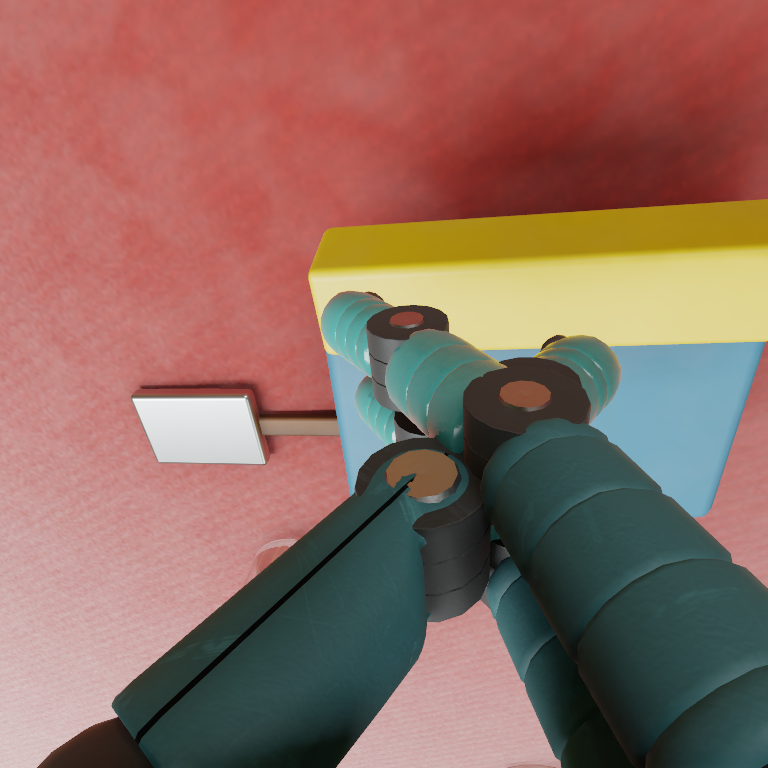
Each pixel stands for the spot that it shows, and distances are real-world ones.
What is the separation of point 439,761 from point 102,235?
67.5 centimetres

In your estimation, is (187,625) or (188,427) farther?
(187,625)

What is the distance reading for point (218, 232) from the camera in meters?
0.31

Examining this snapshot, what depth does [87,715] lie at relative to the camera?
2.168 ft

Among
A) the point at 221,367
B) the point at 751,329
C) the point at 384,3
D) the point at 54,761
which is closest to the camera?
the point at 54,761

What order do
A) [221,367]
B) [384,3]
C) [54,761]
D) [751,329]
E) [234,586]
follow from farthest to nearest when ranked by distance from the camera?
[234,586] > [221,367] > [384,3] > [751,329] > [54,761]

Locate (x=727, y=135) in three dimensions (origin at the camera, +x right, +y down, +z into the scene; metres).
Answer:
(0.168, -0.122, 0.253)

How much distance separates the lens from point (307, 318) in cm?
32.9

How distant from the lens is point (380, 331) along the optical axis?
97mm

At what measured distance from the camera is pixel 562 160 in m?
0.27

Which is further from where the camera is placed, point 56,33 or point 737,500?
point 737,500

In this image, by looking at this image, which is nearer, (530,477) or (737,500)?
(530,477)

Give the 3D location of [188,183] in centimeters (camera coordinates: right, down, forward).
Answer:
(-11.1, -11.3, 29.2)

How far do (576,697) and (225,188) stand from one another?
0.969ft

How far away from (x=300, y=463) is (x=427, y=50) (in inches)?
10.97

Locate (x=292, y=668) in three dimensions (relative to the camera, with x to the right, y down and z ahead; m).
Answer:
(-0.009, 0.029, 0.054)

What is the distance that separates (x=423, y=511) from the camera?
0.229 feet

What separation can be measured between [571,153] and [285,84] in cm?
14.9

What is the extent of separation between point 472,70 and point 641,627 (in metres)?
0.27

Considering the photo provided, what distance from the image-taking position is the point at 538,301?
0.19m

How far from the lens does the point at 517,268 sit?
17.9cm

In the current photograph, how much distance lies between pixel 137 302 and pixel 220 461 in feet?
0.42

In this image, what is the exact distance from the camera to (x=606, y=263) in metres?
0.17
